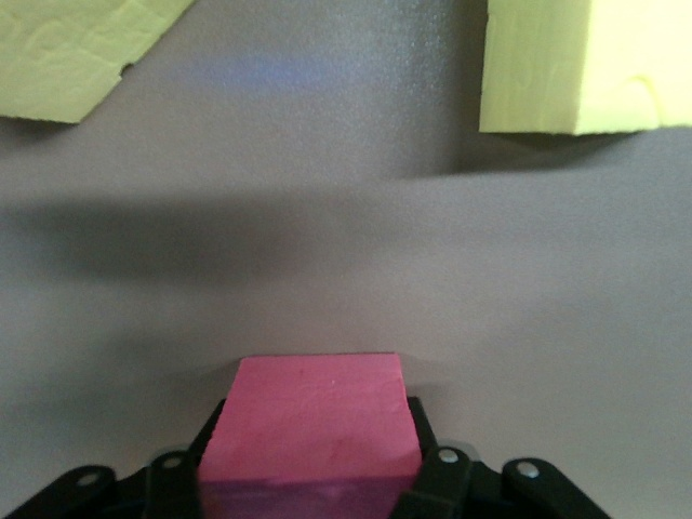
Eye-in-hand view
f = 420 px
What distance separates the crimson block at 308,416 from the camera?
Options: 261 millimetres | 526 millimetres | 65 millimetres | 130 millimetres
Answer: 130 millimetres
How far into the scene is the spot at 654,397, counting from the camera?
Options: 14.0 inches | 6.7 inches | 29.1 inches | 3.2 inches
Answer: 6.7 inches
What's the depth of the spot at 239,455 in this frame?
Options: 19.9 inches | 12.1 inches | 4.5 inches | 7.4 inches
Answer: 4.5 inches
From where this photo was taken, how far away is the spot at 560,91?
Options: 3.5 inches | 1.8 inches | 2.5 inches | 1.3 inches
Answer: 3.5 inches
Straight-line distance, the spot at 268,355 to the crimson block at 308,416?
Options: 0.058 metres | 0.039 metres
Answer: 0.039 metres
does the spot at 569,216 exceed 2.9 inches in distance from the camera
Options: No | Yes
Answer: Yes
